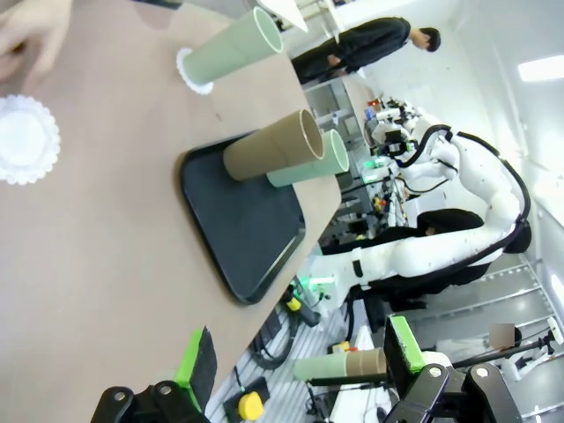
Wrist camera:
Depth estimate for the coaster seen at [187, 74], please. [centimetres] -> 50 cm.
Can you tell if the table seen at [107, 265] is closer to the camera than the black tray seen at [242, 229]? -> Yes.
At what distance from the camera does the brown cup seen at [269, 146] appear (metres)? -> 0.49 m.
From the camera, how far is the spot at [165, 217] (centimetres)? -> 40 cm.
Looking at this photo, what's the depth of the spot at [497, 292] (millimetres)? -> 3460 mm.
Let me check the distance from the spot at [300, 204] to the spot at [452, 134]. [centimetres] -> 58 cm.
